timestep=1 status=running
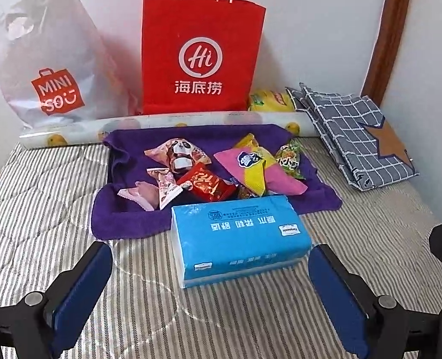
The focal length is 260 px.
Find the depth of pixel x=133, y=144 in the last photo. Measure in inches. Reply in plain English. Roughly 18.1 inches.
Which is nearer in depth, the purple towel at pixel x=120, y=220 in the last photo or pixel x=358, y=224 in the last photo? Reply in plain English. Going with the purple towel at pixel x=120, y=220 in the last photo.
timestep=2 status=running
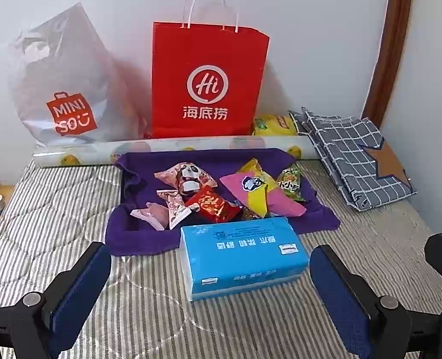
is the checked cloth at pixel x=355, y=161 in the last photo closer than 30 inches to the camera Yes.
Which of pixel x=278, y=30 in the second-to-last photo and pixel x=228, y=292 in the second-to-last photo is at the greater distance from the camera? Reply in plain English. Pixel x=278, y=30 in the second-to-last photo is farther.
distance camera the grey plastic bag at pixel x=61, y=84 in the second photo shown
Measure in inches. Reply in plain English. 15.4 inches, roughly.
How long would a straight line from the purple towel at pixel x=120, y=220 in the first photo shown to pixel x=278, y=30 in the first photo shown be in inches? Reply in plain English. That's roughly 22.6 inches.
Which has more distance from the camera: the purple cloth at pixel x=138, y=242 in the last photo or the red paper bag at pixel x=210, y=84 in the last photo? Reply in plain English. The red paper bag sits farther back.
